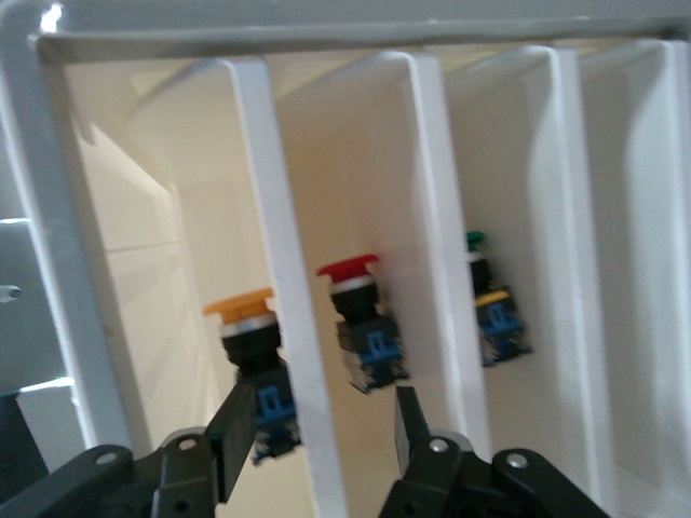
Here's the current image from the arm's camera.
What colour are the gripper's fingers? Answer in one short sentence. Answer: The gripper's fingers are black.
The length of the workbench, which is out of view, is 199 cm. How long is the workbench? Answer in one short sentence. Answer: The workbench is 199 cm long.
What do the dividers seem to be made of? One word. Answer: Plastic
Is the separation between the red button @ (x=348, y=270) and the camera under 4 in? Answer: No.
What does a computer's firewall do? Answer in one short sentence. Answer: It filters network traffic to block unwanted connections.
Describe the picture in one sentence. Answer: A black gripper is near a divided white container holding three push-button switches with orange, red and green caps, one in each of three compartments.
